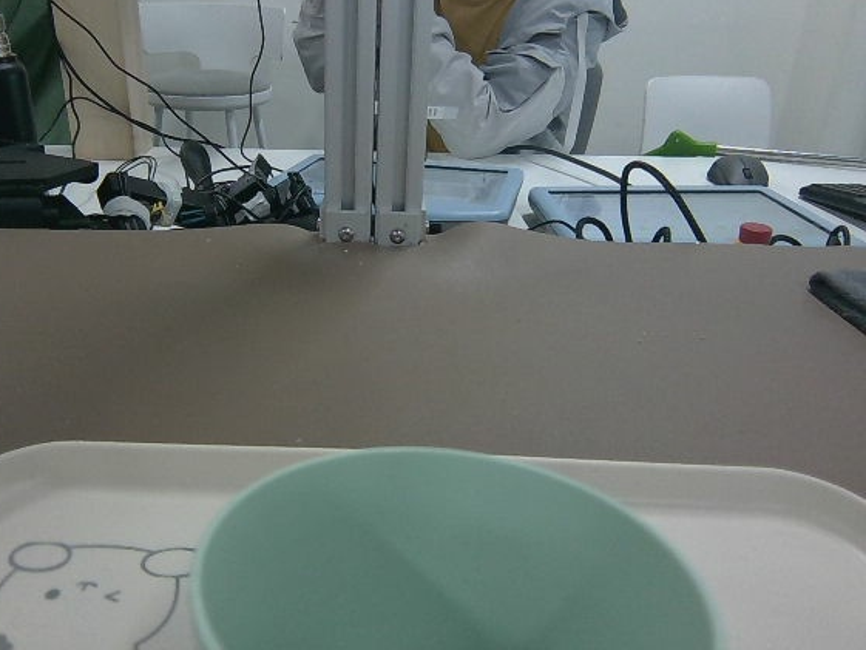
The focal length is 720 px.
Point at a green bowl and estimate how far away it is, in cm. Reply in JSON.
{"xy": [400, 548], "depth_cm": 18.6}
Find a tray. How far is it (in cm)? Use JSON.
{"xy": [57, 545], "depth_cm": 22.6}
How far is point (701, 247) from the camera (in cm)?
48.9
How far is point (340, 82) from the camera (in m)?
0.434
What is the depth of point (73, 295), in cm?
39.9
